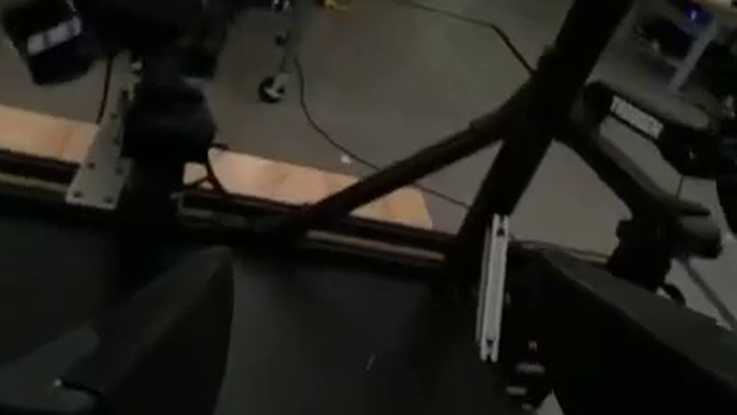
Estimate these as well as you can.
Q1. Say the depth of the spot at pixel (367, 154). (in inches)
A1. 109 inches.

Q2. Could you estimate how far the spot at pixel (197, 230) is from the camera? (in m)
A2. 0.64 meters.

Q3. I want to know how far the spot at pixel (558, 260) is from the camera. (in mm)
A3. 98 millimeters.

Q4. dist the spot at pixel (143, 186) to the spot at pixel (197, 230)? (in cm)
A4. 8 centimeters.

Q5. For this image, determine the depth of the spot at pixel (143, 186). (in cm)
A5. 60 centimeters.

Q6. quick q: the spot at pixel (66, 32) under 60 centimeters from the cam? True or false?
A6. True.

